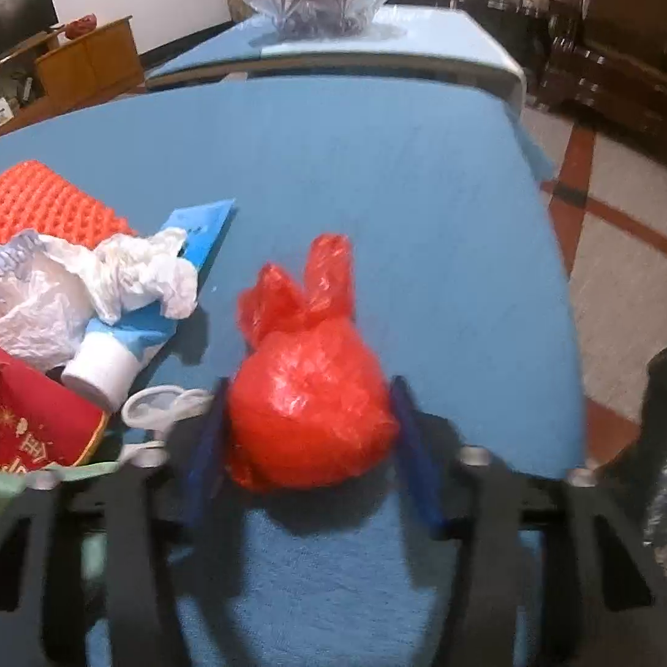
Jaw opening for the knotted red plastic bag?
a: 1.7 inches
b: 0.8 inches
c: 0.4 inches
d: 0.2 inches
a: 1.7 inches
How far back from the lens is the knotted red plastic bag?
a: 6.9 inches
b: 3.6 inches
b: 3.6 inches
